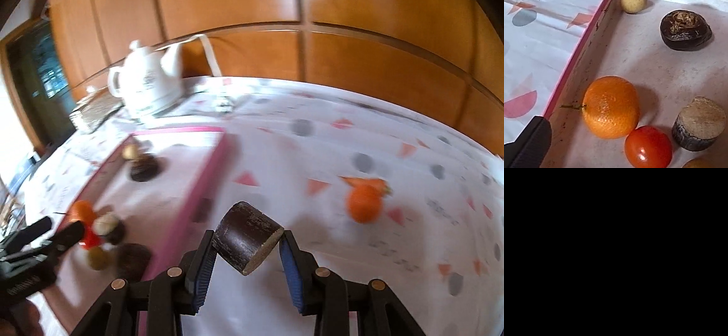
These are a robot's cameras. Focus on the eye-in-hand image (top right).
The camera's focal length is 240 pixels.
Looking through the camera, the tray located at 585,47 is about 0.189 metres away.
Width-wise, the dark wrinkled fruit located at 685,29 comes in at 0.044 metres.
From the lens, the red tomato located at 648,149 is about 0.130 metres away.
